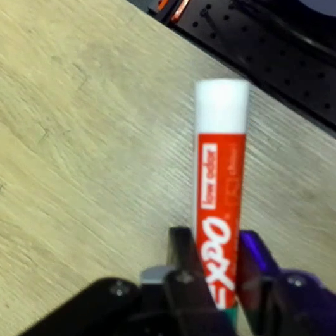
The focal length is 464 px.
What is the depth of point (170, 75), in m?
0.38
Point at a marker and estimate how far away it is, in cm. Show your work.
Location: (220, 191)
Edges: (195, 192), (241, 195)
Apparent span = √((241 − 195)² + (195 − 192)²) = 46 px
Actual span ≈ 1.6 cm
Depth = focal length × actual span ÷ apparent span = 464 × 1.6 ÷ 46 = 16.1 cm
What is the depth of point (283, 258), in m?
0.36
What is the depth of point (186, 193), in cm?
37.6
